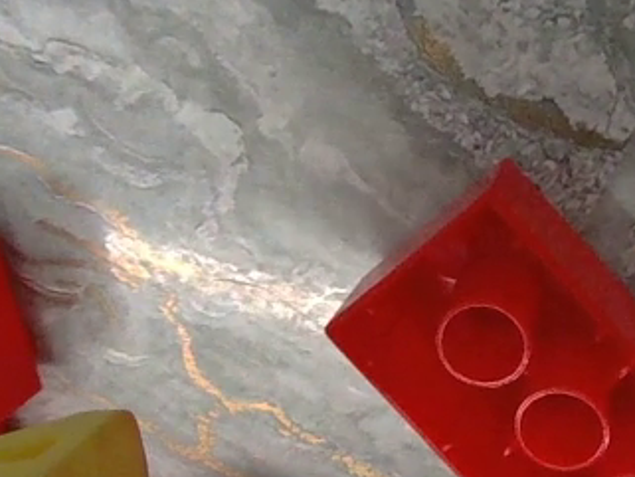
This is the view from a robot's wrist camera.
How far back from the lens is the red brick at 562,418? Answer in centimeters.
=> Around 10.5 cm.
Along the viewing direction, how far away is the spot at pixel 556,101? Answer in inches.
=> Around 4.3 in.
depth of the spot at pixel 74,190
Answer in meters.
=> Around 0.145 m.
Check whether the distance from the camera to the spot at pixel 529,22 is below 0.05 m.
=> No.
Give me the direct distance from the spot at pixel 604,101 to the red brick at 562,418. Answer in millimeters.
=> Around 45 mm.
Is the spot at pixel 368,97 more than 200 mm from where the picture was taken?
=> No.
